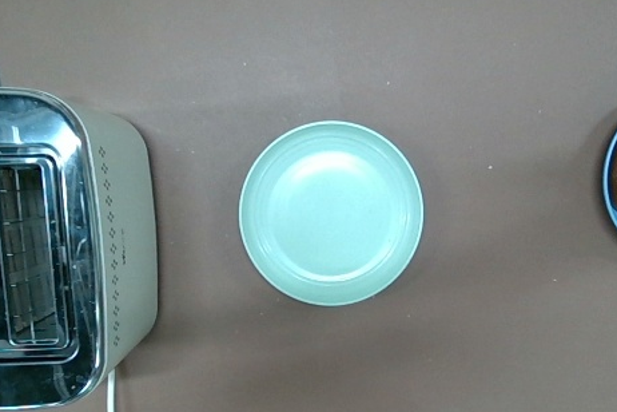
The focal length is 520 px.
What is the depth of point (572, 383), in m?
0.627
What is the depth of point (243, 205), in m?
0.555
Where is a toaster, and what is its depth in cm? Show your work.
Location: (58, 171)
Edges: (20, 89), (34, 407)
Apparent size = sqrt((34 - 20)^2 + (407 - 89)^2) = 318 px
Physical size ≈ 24.5 cm
Distance from the camera = focal length * physical size / apparent size = 520 * 24.5 / 318 = 40.1 cm
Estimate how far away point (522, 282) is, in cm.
60.6
